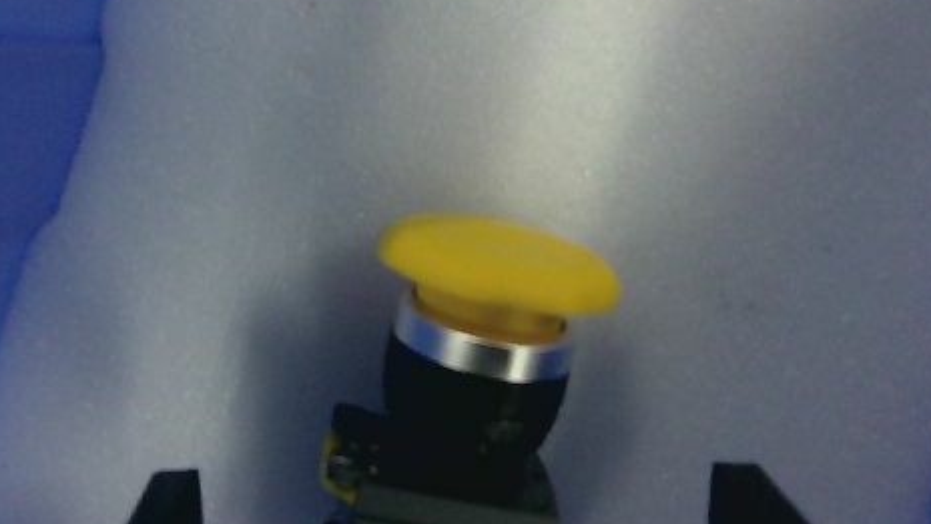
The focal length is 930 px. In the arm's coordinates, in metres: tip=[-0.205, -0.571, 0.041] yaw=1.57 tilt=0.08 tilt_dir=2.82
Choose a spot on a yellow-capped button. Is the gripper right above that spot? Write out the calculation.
Yellow-capped button: pixel (502, 282)
Spot straight below the gripper: (451, 498)
Offset right in the picture ≈ 0.007 m
Offset up in the picture ≈ 0.040 m
Picture right, in the arm's axes = (cos(yaw), sin(yaw)) = (cos(1.57), sin(1.57)) = (0.001, 1.000)
Picture up, in the arm's axes = (-sin(yaw), cos(yaw)) = (-1.000, 0.001)
Move = offset right * picture right + offset up * picture up = 0.007 * (0.001, 1.000) + 0.040 * (-1.000, 0.001) = (-0.040, 0.007) m
Goal = tip + move = (-0.205, -0.571) + (-0.040, 0.007) = (-0.245, -0.564) m
Distance to move = sqrt((-0.040)^2 + 0.007^2) = 0.041 m
Lined up (within 0.02 m)? 0.041 >= 0.02, so no
